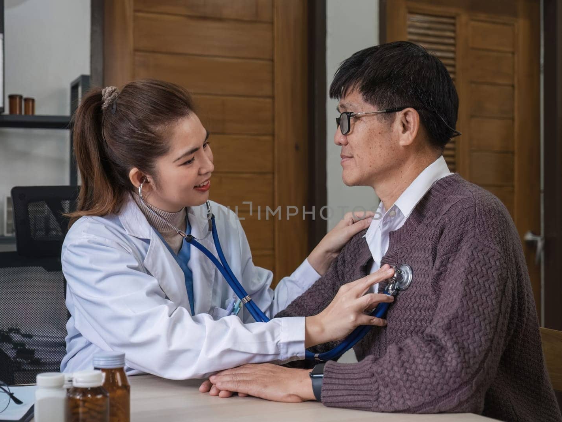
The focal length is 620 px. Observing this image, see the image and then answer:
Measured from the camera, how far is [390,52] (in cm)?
143

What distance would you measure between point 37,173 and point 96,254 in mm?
1349

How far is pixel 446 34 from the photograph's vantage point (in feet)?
10.3

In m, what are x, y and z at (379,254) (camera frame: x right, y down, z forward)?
(0.24, 0.10, 1.50)

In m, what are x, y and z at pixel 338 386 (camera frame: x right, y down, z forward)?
(0.10, 0.31, 1.10)

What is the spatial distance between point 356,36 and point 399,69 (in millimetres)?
1535

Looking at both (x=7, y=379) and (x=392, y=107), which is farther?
(x=7, y=379)

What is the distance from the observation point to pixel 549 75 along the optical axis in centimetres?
326

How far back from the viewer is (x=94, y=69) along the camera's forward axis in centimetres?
259

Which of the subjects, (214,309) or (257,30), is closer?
(214,309)

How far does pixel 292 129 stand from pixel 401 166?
148 centimetres

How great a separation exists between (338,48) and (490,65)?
92 centimetres

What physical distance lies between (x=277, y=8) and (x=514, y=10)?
1320 millimetres

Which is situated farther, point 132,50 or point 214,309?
point 132,50

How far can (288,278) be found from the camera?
1.78 m

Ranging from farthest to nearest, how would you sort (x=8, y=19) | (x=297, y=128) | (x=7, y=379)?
(x=297, y=128)
(x=8, y=19)
(x=7, y=379)

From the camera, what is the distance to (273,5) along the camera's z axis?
9.51 feet

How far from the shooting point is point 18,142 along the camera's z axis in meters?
2.50

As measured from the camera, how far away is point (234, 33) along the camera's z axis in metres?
2.85

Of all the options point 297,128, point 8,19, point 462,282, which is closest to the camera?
point 462,282

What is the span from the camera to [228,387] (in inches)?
46.4

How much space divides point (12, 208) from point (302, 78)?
1396 mm

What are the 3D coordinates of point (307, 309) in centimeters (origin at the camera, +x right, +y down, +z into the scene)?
(7, 25, 159)
